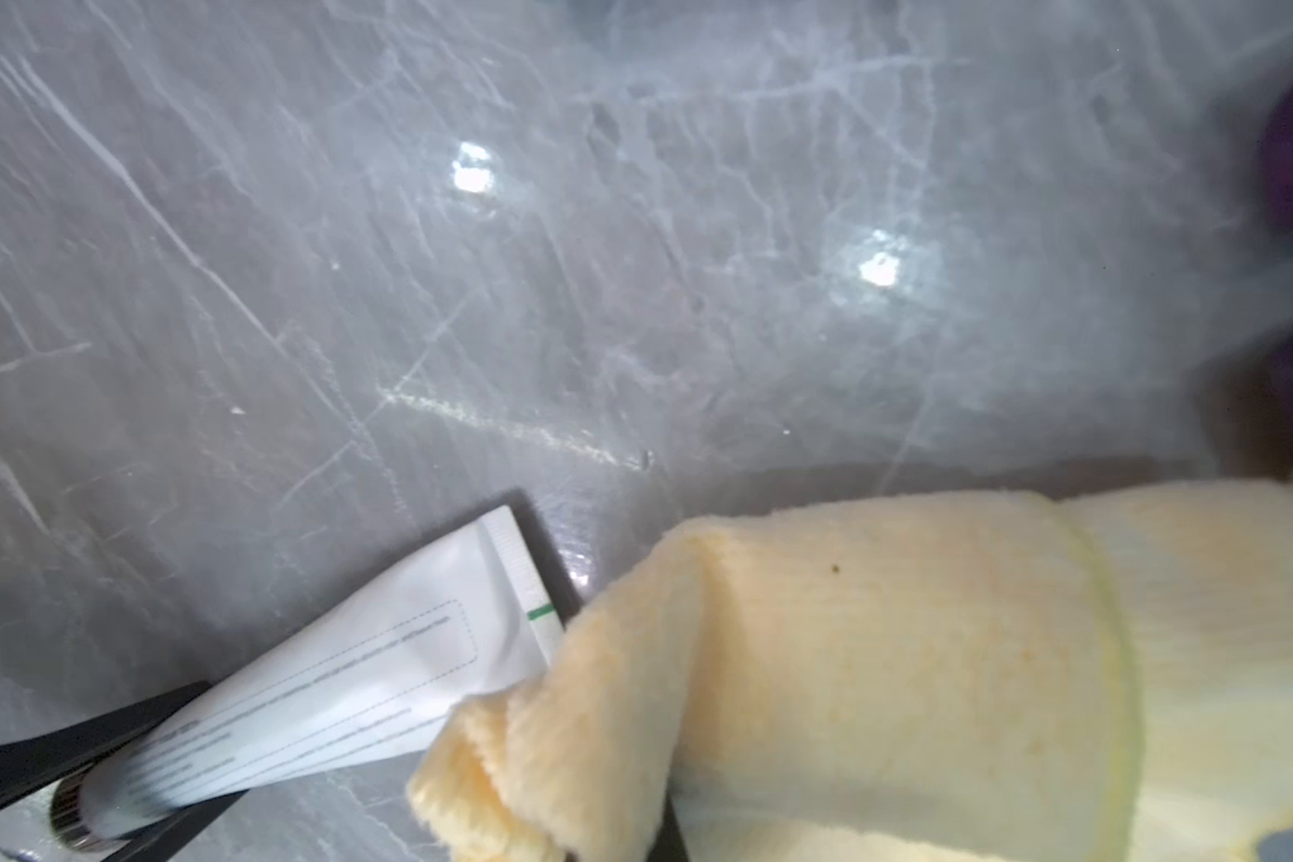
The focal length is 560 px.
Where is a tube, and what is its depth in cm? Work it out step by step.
Position in the image: (449, 628)
Edge pixels: (270, 651), (345, 766)
Apparent span = sqrt((345 - 270)^2 + (766 - 651)^2) = 137 px
Real span: about 3.3 cm
Depth = focal length * real span / apparent span = 560 * 3.3 / 137 = 13.5 cm
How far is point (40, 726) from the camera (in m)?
0.195
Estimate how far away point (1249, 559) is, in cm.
8.0
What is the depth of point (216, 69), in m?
0.121
